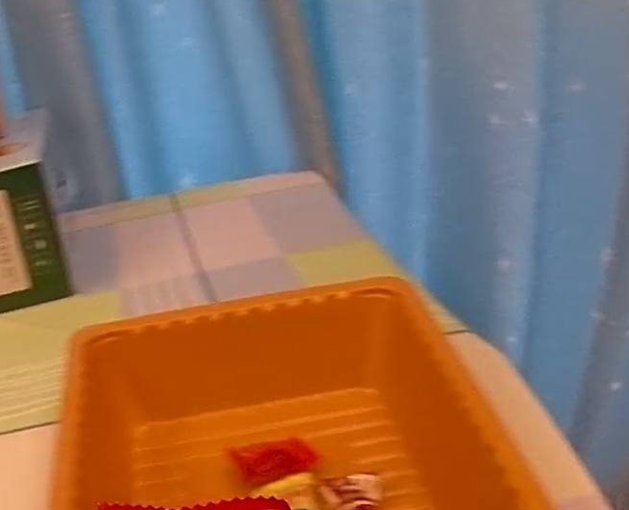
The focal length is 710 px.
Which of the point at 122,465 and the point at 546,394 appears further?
the point at 546,394

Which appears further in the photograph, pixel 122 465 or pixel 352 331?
pixel 352 331

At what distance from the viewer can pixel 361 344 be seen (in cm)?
46.1

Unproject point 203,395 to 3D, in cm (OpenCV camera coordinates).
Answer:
(-7.0, 8.8, 44.7)

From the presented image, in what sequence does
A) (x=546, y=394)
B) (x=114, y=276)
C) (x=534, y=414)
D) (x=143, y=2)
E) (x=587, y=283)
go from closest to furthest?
(x=534, y=414), (x=114, y=276), (x=143, y=2), (x=587, y=283), (x=546, y=394)

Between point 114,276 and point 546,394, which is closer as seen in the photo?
point 114,276

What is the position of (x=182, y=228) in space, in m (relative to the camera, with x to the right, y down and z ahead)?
(-0.132, -0.028, 0.730)

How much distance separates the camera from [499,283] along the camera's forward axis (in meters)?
0.949

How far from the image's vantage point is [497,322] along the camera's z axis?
38.36 inches

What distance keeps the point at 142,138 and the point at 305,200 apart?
26.2cm

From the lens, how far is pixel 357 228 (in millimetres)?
702

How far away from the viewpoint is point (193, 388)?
44.4 cm

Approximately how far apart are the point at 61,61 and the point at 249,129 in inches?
9.84

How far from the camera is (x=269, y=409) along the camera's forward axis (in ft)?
1.483

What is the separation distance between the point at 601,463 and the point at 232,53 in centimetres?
88.8

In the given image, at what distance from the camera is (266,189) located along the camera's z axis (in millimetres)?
815

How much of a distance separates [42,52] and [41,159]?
0.254 m

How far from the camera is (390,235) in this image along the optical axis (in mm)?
985

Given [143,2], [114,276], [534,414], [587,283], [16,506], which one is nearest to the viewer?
[16,506]

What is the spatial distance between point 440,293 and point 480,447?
701 mm

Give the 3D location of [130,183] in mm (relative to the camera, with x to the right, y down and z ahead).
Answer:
(-229, -95, 905)

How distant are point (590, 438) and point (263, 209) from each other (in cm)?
72.7

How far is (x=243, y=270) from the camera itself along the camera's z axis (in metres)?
0.630
